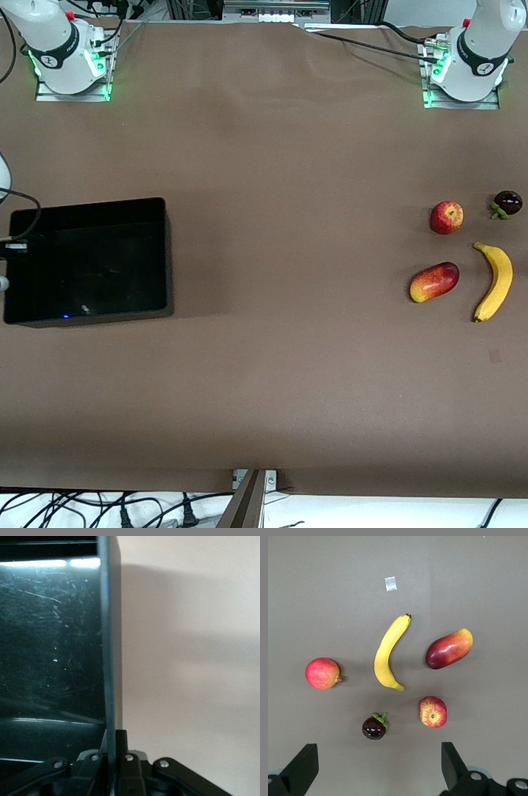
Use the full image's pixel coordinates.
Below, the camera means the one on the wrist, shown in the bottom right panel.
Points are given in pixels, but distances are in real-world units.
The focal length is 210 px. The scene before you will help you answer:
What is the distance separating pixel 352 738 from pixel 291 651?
0.941 ft

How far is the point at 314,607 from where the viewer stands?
1.657 feet

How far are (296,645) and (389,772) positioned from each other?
44.1cm

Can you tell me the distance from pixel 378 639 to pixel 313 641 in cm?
16.4

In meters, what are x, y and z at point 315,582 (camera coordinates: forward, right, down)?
(0.492, -0.195, -0.196)

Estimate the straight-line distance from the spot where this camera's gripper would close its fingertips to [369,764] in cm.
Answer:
49.9

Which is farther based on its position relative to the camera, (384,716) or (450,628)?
(384,716)

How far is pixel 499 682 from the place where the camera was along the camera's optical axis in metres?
0.539

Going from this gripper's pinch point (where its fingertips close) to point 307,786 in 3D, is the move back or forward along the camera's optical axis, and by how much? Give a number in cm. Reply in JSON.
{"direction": "back", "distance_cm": 3.5}

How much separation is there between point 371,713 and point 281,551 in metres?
0.446

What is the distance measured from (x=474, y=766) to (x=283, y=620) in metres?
0.649

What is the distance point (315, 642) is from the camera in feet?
1.719

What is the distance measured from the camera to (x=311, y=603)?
0.503 metres

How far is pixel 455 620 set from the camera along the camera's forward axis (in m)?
0.506

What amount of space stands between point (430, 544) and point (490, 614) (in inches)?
8.32

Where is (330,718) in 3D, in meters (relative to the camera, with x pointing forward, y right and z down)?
(0.573, -0.186, 0.144)

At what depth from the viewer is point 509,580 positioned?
0.483m

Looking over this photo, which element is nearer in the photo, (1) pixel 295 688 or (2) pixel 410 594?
(2) pixel 410 594

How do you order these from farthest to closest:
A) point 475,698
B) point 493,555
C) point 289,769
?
point 475,698
point 493,555
point 289,769

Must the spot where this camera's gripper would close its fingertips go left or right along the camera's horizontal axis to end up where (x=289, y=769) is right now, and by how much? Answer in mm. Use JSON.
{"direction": "left", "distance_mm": 47}

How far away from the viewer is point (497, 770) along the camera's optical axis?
1.967 feet

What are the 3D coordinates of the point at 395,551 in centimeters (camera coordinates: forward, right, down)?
(47.4, -0.6, -25.7)

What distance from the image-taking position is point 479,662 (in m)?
0.528

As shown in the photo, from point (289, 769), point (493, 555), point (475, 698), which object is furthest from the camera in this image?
point (475, 698)

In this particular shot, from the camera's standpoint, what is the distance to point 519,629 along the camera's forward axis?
50.7cm

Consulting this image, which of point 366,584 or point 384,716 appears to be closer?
point 366,584

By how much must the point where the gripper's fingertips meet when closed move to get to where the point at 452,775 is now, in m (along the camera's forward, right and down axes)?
(-0.041, 0.045, 0.000)
